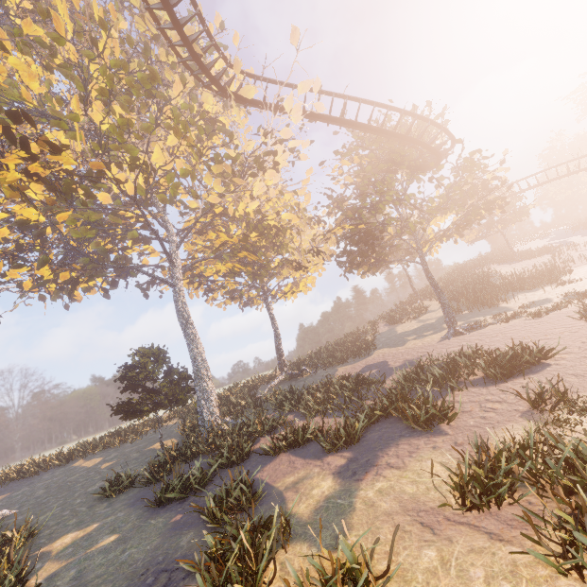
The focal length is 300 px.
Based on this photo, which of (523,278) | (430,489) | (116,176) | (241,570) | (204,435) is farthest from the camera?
(523,278)

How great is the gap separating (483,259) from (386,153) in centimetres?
3177

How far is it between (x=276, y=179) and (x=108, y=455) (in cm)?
2384

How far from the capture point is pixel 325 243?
27.6 meters

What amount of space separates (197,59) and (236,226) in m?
15.2

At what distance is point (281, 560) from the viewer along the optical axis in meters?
6.70

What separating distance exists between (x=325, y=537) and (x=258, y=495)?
3619 mm

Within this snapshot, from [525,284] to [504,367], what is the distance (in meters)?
23.3

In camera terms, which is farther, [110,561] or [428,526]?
[110,561]

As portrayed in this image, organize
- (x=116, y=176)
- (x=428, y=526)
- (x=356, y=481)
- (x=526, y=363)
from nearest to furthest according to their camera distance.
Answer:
1. (x=428, y=526)
2. (x=356, y=481)
3. (x=526, y=363)
4. (x=116, y=176)

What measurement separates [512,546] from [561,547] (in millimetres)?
713

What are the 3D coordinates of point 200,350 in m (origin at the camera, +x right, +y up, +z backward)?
(-6.37, -3.89, -20.74)

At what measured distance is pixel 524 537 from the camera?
18.0 ft

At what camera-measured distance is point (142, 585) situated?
290 inches

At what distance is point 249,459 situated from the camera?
43.8 feet

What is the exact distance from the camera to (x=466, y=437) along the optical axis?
9.54m

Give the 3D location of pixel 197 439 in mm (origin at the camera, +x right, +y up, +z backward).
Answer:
(-5825, -8777, -18209)

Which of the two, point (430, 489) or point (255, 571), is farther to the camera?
point (430, 489)

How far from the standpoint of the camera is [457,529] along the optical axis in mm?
6171

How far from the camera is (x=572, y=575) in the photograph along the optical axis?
4524mm

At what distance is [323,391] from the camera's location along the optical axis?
1844cm

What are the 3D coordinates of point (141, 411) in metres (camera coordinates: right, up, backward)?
(-8.56, -6.64, -16.95)

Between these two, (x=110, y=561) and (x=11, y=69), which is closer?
(x=110, y=561)
